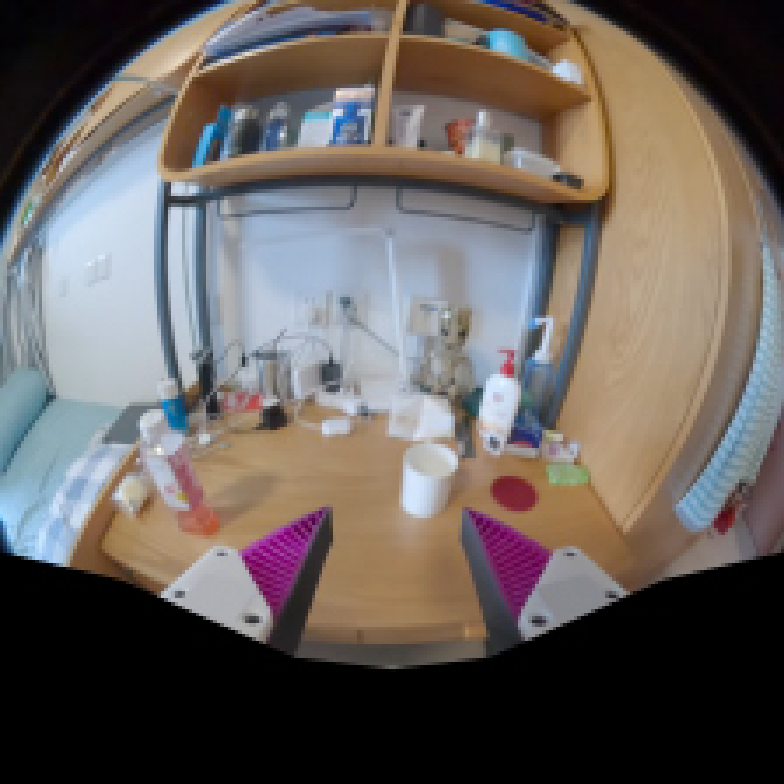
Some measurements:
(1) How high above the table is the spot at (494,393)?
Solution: 10.6 cm
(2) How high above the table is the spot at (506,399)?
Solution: 10.3 cm
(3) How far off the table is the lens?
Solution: 36.3 cm
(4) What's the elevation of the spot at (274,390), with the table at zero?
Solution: 4.9 cm
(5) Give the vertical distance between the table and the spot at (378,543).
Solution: 0.0 cm
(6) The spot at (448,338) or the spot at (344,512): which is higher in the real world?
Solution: The spot at (448,338)
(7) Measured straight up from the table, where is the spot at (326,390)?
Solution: 3.2 cm
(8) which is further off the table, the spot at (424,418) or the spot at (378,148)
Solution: The spot at (378,148)
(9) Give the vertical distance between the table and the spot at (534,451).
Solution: 2.3 cm
